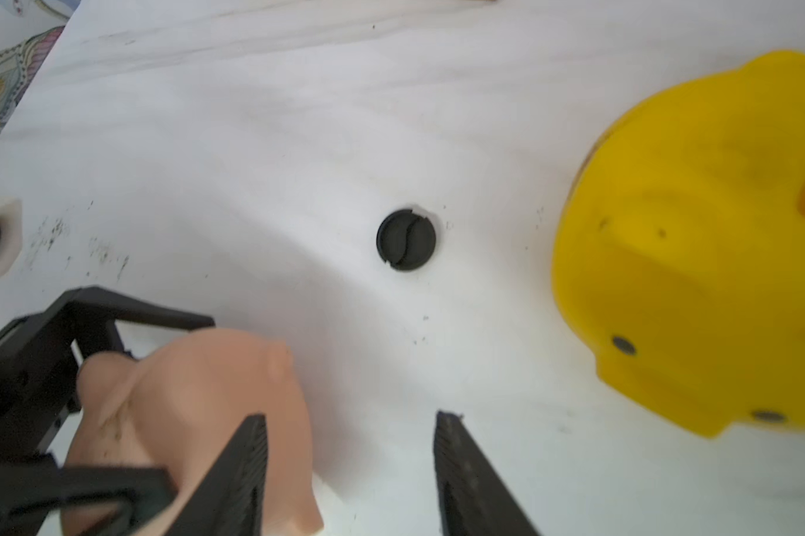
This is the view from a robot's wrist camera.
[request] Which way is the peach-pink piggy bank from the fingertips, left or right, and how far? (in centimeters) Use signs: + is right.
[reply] -7.6
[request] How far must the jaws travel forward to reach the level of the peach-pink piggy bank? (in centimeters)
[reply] 5.0
